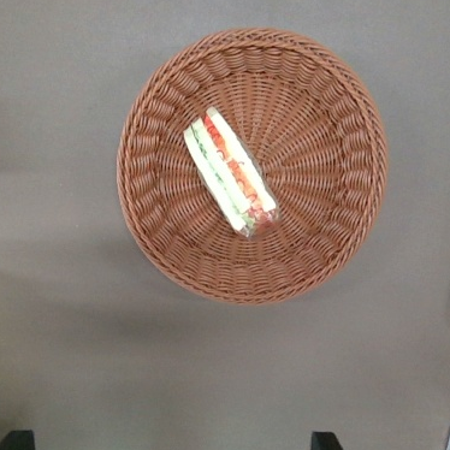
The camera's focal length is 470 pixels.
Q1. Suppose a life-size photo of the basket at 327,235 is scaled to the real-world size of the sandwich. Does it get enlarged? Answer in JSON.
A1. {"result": "no"}

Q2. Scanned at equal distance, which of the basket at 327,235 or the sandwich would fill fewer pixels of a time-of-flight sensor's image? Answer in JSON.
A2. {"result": "the sandwich"}

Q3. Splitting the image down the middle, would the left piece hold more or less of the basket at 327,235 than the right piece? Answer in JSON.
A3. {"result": "less"}

